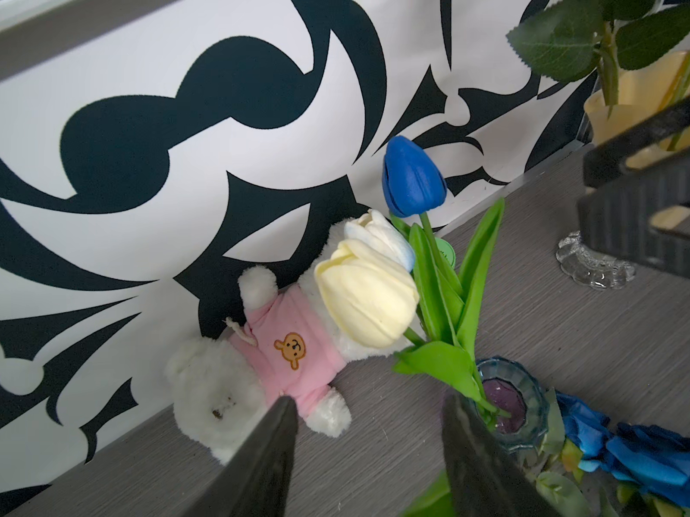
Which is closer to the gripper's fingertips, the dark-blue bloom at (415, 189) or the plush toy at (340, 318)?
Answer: the plush toy
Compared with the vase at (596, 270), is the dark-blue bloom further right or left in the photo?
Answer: left
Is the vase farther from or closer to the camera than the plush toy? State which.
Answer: farther
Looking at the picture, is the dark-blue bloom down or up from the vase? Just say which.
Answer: up
